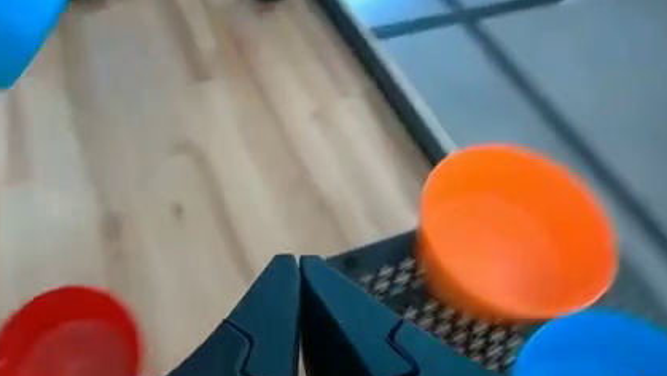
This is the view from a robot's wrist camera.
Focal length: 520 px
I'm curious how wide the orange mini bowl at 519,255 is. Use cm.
11.8 cm or so.
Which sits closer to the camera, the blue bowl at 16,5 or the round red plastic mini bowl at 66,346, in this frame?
That's the blue bowl.
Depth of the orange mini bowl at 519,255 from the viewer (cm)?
35.0 cm or so.
